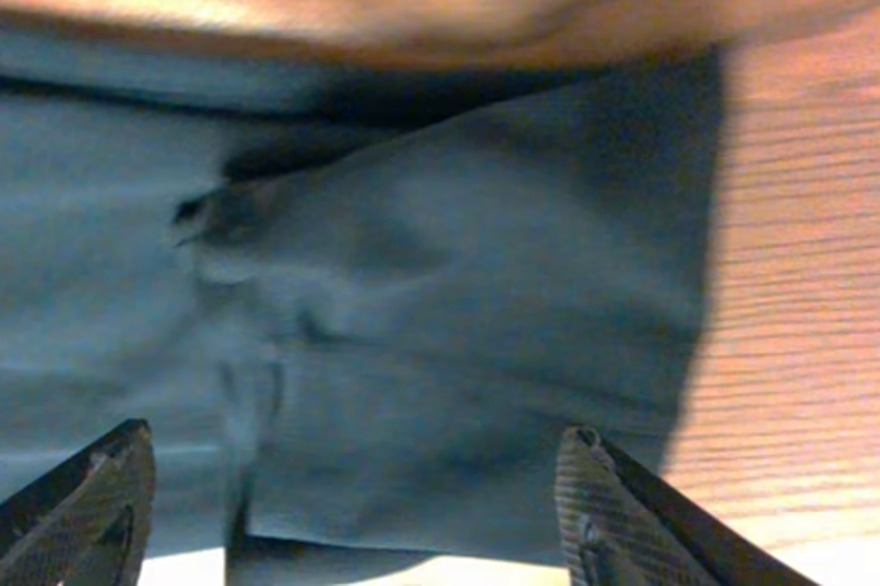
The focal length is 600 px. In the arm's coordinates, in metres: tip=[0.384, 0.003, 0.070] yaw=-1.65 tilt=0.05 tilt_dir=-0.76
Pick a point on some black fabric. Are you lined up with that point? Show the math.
Black fabric: pixel (348, 268)
Spot straight below the gripper: (350, 288)
Gap right in the image ~ 0.000 m
Gap up in the image ~ 0.005 m
Image right, in the arm's axes = (cos(yaw), sin(yaw)) = (cos(-1.65), sin(-1.65)) = (-0.079, -0.997)
Image up, in the arm's axes = (-sin(yaw), cos(yaw)) = (0.997, -0.079)
Move = gap right * image right + gap up * image up = 0.000 * (-0.079, -0.997) + 0.005 * (0.997, -0.079) = (0.005, 0.000) m
Target = tip + move = (0.384, 0.003) + (0.005, 0.000) = (0.389, 0.003) m
Distance to move = sqrt(0.005**2 + 0.000**2) = 0.005 m
Lined up (within 0.02 m)? 0.005 < 0.02, so yes
